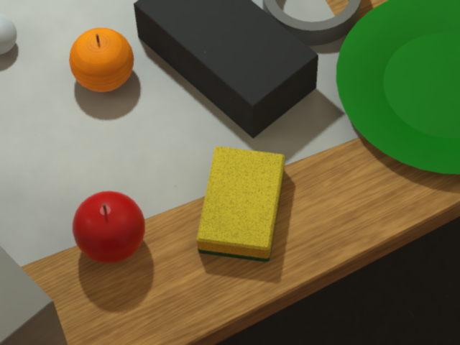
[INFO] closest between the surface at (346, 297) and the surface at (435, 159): The surface at (435, 159)
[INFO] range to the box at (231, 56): 113.9 cm
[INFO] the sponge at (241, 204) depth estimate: 109.0 cm
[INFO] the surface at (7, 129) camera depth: 116.7 cm
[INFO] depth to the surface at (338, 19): 119.7 cm
